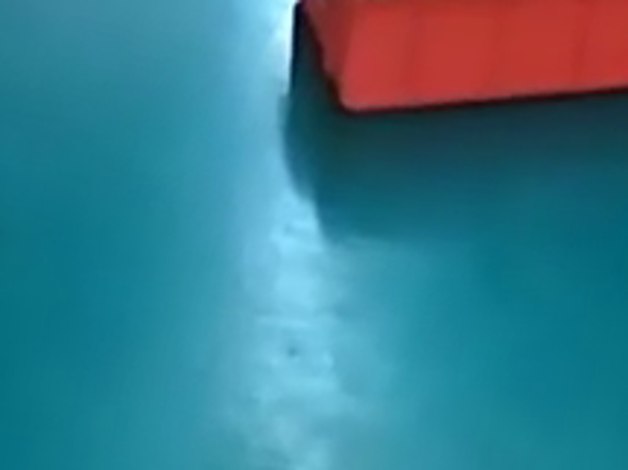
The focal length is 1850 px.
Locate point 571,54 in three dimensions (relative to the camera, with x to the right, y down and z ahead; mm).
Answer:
(89, -63, 638)

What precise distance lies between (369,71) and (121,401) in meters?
0.15

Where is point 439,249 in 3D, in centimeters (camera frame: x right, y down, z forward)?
(4.0, 0.5, 59.3)

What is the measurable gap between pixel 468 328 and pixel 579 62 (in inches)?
5.24

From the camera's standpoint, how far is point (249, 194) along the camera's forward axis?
60.5 centimetres

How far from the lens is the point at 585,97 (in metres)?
0.65

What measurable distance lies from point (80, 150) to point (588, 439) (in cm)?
20.2

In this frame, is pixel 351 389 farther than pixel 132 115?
No

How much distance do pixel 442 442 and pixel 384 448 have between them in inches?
0.65

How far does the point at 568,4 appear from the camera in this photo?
622 mm

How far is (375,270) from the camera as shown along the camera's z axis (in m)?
0.58

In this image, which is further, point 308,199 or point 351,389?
point 308,199

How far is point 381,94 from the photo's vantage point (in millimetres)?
632

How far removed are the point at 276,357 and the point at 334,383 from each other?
0.02 meters

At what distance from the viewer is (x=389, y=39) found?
2.013 feet

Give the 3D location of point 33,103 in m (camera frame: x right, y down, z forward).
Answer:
(-0.095, -0.045, 0.633)

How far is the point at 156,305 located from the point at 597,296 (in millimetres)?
135

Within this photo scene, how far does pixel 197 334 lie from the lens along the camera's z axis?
1.802ft

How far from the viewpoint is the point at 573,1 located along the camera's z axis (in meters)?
0.62

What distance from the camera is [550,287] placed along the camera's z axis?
0.57 m
